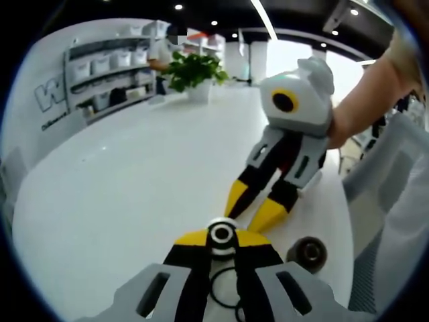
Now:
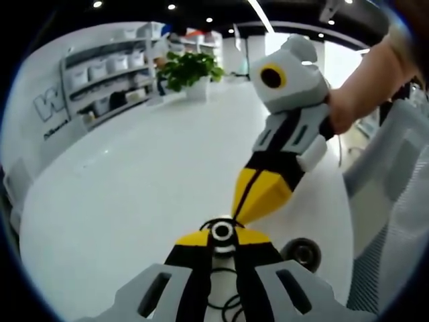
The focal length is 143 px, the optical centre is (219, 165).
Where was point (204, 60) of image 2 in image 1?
[209, 62]
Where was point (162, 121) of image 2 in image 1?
[164, 120]
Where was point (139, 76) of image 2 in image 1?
[140, 74]
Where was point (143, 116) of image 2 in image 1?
[145, 114]
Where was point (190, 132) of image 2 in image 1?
[194, 133]
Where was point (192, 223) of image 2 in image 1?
[200, 223]
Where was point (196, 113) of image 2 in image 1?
[198, 114]
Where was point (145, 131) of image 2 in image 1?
[147, 128]
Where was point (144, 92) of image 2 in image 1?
[144, 91]
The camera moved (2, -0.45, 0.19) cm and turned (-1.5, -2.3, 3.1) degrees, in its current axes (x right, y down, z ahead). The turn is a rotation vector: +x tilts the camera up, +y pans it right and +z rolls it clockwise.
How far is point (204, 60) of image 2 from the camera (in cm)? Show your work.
Match in image 1: (209, 62)
Lens distortion: too large to triangulate
Depth by eye ≈ 57.0 cm
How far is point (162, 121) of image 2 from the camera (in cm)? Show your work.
Match in image 1: (164, 120)
Lens distortion: too large to triangulate
Depth by eye ≈ 47.4 cm
